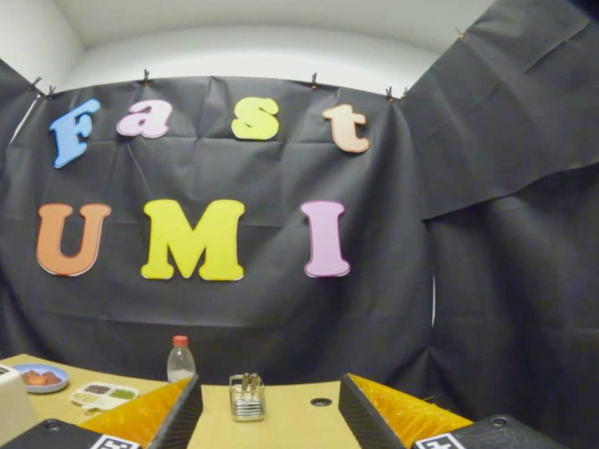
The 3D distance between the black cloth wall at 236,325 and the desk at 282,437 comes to 0.51m.
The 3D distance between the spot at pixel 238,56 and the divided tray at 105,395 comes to 1.72m.
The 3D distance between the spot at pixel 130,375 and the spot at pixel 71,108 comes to 1.33m.
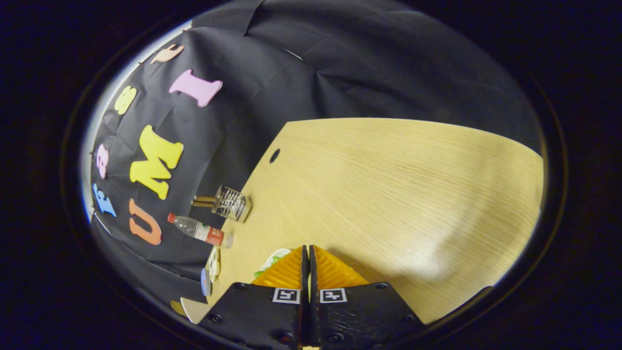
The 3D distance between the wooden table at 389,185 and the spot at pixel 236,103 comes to 0.77m.
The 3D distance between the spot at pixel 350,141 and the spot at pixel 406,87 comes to 0.46m.
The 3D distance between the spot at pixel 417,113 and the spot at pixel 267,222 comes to 0.69m.
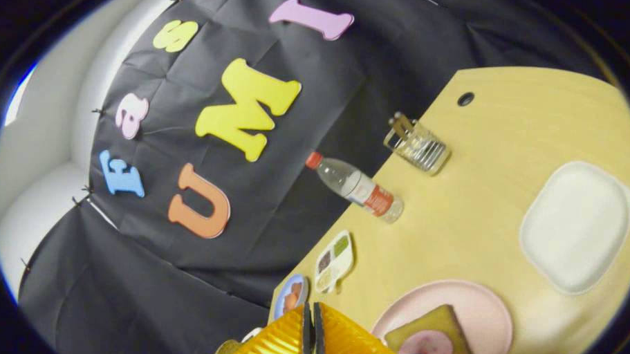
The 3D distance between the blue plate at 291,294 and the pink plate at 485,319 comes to 0.62m.
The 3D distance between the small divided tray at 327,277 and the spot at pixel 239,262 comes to 0.56m.
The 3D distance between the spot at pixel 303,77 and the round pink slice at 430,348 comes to 0.86m.
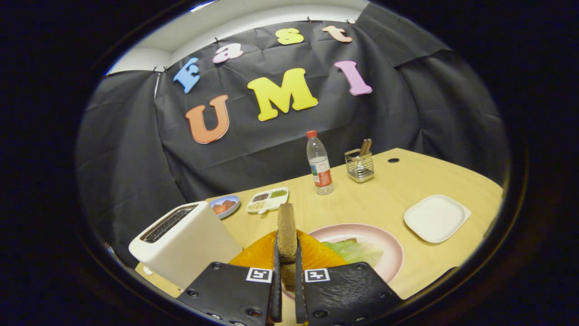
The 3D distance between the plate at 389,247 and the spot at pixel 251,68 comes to 1.08m.
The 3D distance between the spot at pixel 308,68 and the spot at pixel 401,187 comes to 0.87m.
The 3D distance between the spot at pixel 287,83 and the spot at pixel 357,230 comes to 0.87m.
